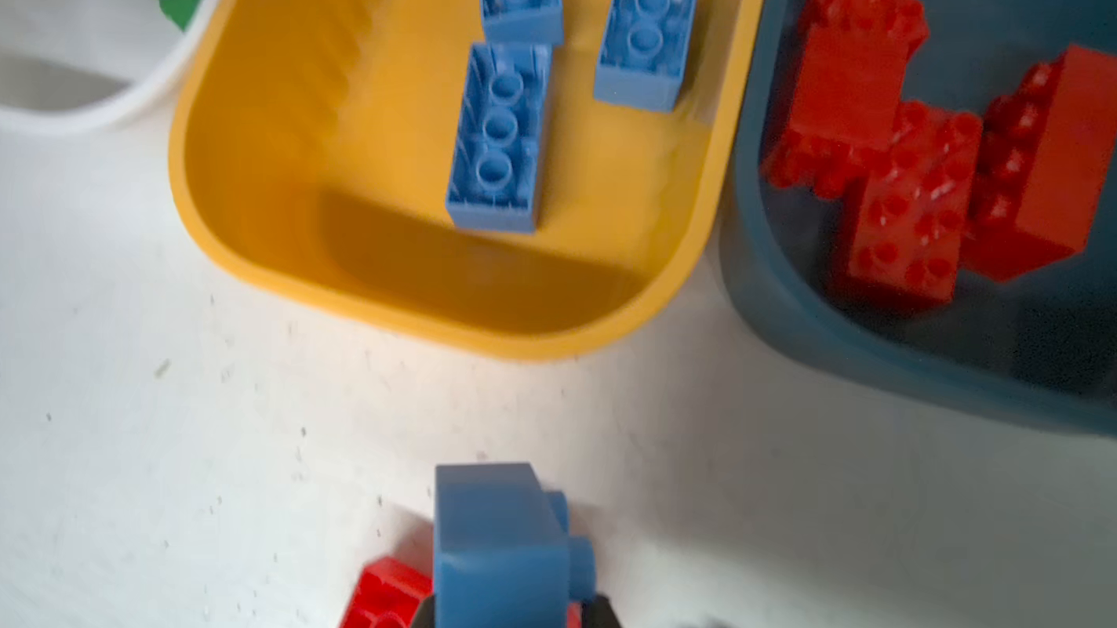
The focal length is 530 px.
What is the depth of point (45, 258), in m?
0.235
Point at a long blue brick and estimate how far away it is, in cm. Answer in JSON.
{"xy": [645, 47], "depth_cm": 19.9}
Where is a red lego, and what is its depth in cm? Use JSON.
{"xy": [1053, 128], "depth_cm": 16.3}
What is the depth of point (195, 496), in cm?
20.4
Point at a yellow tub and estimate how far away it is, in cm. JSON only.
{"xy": [325, 83], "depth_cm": 21.7}
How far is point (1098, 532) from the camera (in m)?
0.168
